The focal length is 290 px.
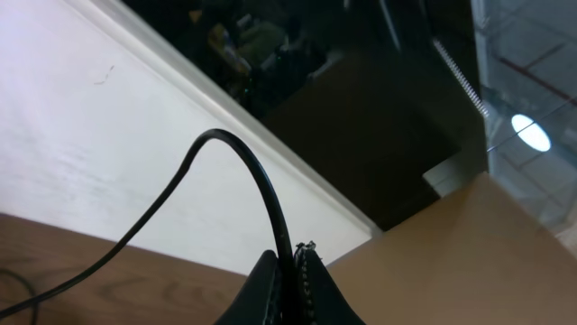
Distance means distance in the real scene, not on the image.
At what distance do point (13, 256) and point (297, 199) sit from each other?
1.666 feet

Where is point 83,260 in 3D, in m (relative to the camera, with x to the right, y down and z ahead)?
(-0.370, 0.173, 0.517)

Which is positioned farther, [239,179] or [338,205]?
[338,205]

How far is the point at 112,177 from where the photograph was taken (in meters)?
0.477

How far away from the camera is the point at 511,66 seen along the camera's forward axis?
1847 millimetres

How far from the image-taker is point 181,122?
44.9 cm

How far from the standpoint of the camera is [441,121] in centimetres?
83.0

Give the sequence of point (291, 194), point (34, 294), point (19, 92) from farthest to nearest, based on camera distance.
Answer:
point (291, 194), point (34, 294), point (19, 92)

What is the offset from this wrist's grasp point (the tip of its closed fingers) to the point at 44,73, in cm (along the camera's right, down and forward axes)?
(-29.1, -14.0, 24.8)

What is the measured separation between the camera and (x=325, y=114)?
68.7 centimetres

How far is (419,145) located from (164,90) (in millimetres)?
725

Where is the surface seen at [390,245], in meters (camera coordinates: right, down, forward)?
(0.313, 0.257, 0.917)

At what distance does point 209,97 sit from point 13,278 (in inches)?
15.22

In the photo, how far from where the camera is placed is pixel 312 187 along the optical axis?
687mm

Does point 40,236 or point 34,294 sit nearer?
point 34,294

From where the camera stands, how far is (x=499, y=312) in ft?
2.284

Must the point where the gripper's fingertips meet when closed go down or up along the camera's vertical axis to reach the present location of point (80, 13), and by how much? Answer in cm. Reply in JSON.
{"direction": "up", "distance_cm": 19.7}

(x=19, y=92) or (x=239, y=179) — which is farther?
(x=239, y=179)

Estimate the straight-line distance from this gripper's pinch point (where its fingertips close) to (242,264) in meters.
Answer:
0.803

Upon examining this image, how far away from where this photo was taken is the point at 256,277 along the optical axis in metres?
0.072

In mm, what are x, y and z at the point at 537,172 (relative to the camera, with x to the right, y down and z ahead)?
(1873, 74, 2197)

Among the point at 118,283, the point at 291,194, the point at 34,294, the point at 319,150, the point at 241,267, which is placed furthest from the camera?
the point at 241,267

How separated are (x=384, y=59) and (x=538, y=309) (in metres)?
0.667

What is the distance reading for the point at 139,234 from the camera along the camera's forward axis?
60.0 centimetres

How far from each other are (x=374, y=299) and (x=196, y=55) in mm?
828

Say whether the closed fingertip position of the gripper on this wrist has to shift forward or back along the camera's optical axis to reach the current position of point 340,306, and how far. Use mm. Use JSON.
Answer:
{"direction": "back", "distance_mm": 35}

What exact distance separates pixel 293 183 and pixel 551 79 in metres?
1.915
